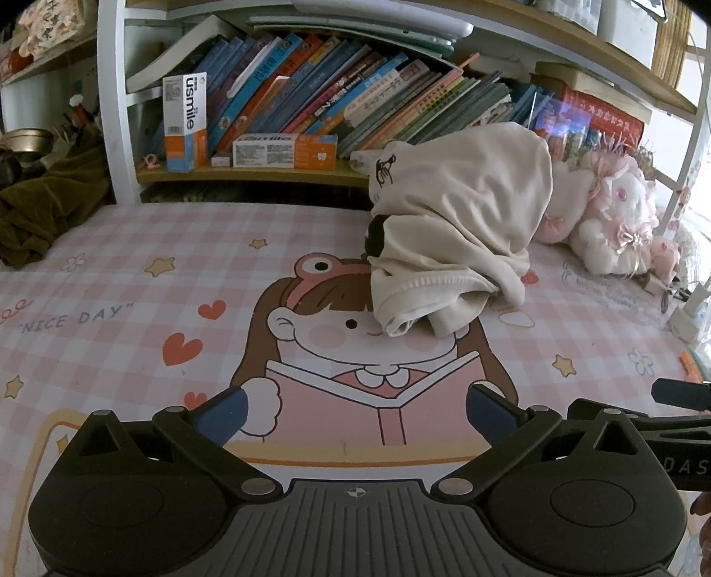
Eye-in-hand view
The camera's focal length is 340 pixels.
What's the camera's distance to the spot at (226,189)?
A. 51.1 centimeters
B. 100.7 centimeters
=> A
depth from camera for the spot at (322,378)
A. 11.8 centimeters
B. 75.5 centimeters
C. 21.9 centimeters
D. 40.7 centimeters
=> C
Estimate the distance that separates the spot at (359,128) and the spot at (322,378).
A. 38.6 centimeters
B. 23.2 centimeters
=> A
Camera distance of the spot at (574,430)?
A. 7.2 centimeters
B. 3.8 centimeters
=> A
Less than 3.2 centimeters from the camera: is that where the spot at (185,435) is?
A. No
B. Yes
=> A
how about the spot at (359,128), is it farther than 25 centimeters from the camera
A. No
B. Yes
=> B
